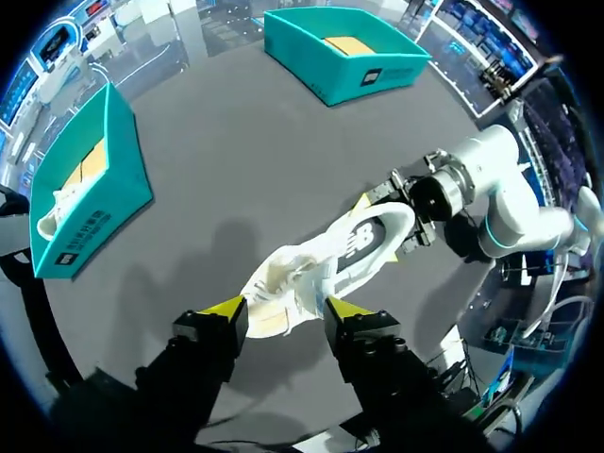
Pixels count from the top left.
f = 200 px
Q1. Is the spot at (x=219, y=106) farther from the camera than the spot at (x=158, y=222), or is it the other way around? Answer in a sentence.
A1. The spot at (x=219, y=106) is more distant.

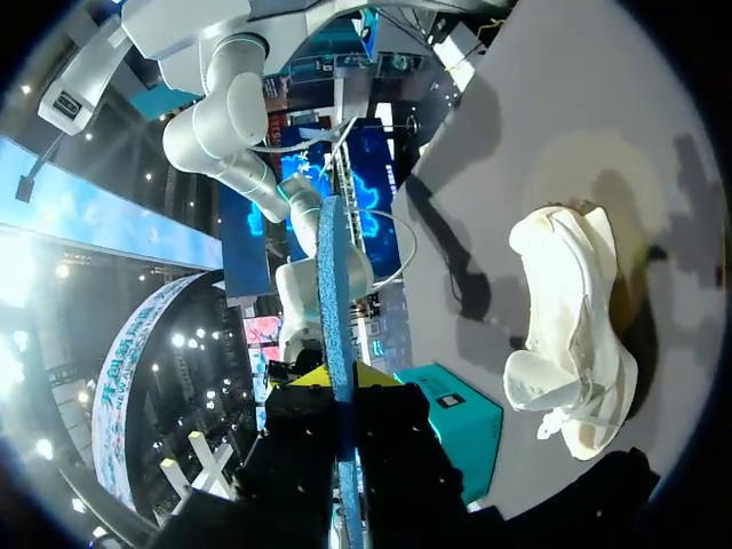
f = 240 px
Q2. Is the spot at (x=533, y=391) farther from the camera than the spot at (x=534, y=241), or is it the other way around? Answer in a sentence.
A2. The spot at (x=534, y=241) is more distant.

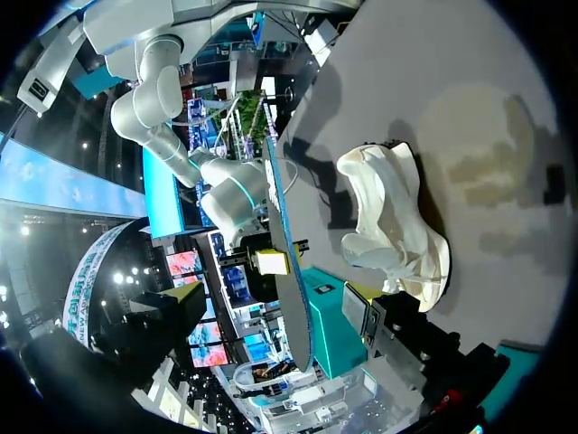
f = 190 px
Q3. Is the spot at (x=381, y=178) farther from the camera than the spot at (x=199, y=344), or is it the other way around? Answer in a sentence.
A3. The spot at (x=199, y=344) is more distant.

